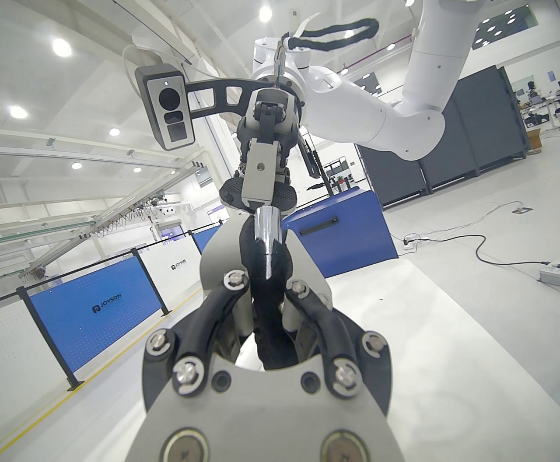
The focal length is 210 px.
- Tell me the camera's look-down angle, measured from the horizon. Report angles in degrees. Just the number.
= 5
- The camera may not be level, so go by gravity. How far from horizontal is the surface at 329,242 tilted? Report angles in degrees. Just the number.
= 88
